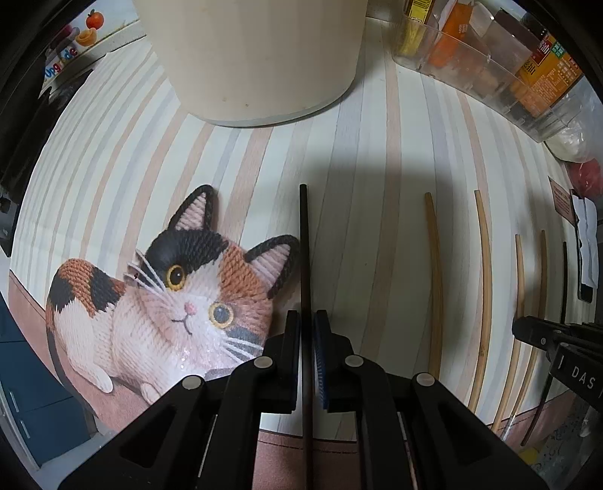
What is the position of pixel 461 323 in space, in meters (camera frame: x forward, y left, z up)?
(0.128, -0.110, -0.046)

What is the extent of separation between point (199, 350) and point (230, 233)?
7.7 cm

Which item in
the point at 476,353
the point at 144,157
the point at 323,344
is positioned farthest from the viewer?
the point at 144,157

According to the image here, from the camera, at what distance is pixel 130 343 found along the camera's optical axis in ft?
0.412

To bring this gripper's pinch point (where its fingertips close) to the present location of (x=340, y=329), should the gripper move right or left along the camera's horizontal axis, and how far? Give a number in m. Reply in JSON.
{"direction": "right", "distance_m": 0.022}

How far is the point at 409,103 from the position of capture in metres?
0.154

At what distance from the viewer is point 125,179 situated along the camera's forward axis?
14.5 cm

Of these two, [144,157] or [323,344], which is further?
[144,157]

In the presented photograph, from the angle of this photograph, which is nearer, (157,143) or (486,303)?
(486,303)

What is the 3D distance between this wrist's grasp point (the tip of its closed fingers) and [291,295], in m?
0.014

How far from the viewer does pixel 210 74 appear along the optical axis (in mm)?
94

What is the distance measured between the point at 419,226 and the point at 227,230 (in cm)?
12.3

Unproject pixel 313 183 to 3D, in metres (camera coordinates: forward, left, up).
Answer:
(0.141, -0.007, 0.046)

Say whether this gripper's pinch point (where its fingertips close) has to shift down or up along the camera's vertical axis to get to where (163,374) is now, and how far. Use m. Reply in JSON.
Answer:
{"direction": "down", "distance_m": 0.046}

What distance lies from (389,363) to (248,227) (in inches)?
4.76

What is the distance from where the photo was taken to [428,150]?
0.146 meters

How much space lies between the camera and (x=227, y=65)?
89 millimetres

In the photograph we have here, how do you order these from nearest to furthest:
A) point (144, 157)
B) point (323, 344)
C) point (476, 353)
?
point (323, 344), point (476, 353), point (144, 157)

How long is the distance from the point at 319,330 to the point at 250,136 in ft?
0.448

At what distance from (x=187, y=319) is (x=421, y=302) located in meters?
0.148

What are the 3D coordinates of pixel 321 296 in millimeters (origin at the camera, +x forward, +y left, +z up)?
(131, -11, -23)

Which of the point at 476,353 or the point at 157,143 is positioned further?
the point at 157,143

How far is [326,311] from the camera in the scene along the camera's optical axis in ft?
0.427

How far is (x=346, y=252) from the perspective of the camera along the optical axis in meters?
0.135

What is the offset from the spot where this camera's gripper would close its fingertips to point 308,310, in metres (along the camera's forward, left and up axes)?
(-0.001, -0.003, 0.004)

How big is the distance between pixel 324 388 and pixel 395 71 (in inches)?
10.21

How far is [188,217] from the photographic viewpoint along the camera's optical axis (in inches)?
5.46
